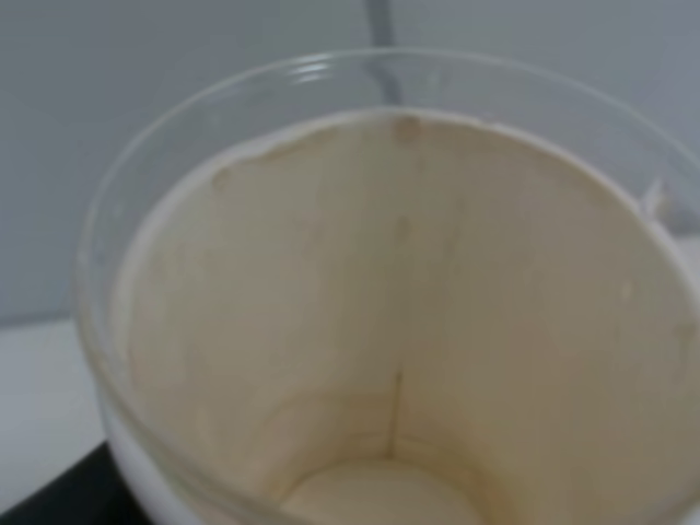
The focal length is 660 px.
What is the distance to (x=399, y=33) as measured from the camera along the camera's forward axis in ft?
1.197

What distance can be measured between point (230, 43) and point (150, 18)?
0.041 m

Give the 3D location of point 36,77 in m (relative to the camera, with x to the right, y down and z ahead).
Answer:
(-0.162, -0.095, 0.350)

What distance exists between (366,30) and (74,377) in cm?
24.6

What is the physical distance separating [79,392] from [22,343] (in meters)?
0.056

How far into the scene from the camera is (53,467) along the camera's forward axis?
32.3 centimetres

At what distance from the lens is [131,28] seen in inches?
13.42

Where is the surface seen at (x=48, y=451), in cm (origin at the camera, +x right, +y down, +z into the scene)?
(-14.8, 9.5, 33.0)

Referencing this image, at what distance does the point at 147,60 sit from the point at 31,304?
0.184 metres

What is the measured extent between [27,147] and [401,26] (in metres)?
0.217

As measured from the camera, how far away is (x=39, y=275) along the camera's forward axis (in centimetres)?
42.3

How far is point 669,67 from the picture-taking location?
1.254 ft

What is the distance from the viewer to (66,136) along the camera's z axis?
0.371 metres

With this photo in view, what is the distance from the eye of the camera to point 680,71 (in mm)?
384

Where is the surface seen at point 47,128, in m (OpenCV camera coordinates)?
(-0.165, -0.071, 0.367)

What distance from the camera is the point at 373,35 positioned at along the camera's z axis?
36.2 cm

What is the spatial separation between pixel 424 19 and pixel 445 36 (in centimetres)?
1.6

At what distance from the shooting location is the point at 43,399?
354mm
